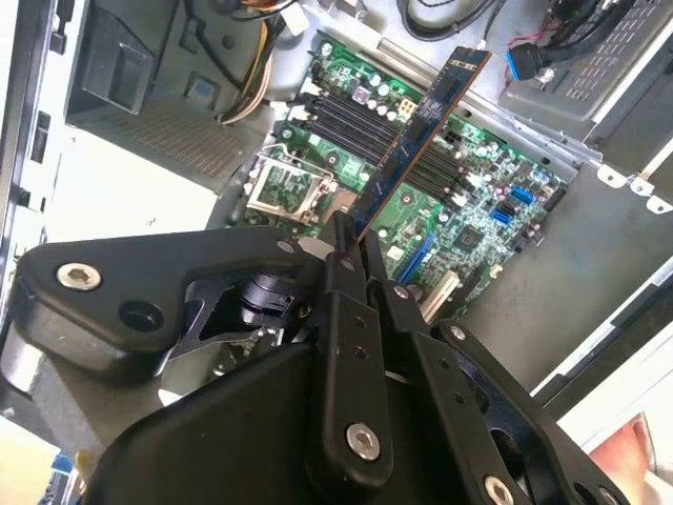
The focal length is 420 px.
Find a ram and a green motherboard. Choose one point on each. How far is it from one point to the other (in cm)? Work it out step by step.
Ram: at (422, 126), depth ≈ 14.4 cm
Green motherboard: at (462, 221), depth ≈ 38.1 cm
Offset across the image ≈ 8.7 cm
Depth offset = 38.1 - 14.4 = 23.7 cm
Total distance = √(offset across the image² + depth offset²) = √(8.7² + 23.7²) = 25.2 cm
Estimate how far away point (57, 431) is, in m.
0.065
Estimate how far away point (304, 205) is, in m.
0.369
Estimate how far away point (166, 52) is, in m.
0.329
